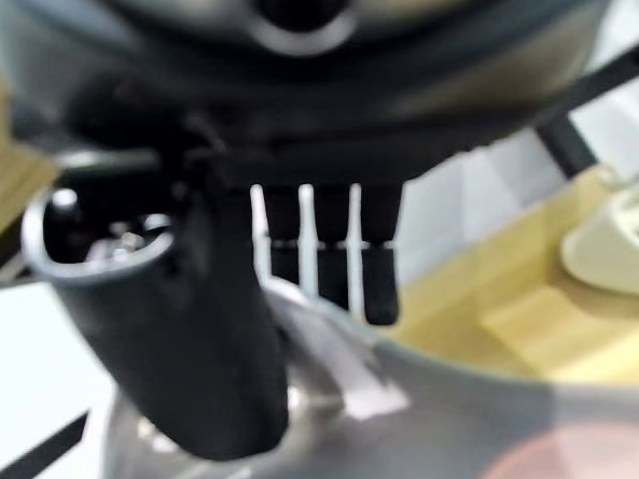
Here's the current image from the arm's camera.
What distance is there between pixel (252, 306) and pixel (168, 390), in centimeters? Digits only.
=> 2.5
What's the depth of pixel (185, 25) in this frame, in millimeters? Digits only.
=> 41
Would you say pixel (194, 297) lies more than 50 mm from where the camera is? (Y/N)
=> Y.
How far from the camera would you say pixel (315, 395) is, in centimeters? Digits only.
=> 12.0
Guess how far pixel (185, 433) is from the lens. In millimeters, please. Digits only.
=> 81
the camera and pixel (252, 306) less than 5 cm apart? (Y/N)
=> N.
